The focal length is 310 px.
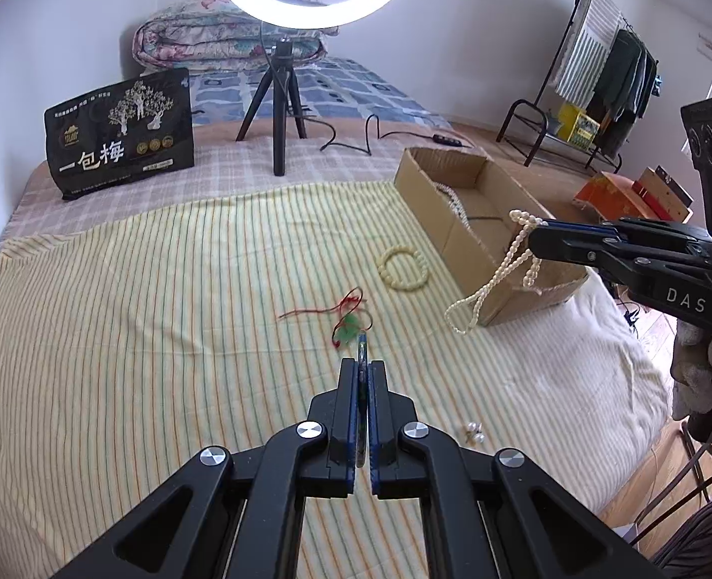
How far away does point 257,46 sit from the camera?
799 millimetres

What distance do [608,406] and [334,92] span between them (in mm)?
962

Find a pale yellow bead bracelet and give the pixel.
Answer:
[404,270]

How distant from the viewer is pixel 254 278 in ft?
0.916

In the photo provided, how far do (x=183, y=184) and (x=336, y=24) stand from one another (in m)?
0.302

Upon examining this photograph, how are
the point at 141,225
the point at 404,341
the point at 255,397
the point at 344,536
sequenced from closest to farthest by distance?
the point at 344,536, the point at 255,397, the point at 404,341, the point at 141,225

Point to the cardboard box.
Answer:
[505, 214]

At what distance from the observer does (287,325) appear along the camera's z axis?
255mm

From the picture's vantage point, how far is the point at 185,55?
69.6 centimetres

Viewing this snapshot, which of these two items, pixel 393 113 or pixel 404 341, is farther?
pixel 393 113

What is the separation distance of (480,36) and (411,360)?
207.9 centimetres

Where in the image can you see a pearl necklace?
(497, 275)

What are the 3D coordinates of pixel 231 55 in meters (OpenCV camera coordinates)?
(-0.435, -0.814, 0.783)

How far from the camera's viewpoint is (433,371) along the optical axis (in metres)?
0.256

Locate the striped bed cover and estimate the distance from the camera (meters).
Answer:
(158, 325), 0.226 meters

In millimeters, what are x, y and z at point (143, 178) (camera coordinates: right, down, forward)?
(-309, -161, 351)

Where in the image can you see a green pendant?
(349,320)

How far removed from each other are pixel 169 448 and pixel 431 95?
2085 millimetres

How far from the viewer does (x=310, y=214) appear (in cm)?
34.9

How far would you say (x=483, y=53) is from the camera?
143.0 centimetres

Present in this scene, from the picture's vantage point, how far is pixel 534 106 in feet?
4.632

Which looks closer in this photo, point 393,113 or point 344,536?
point 344,536
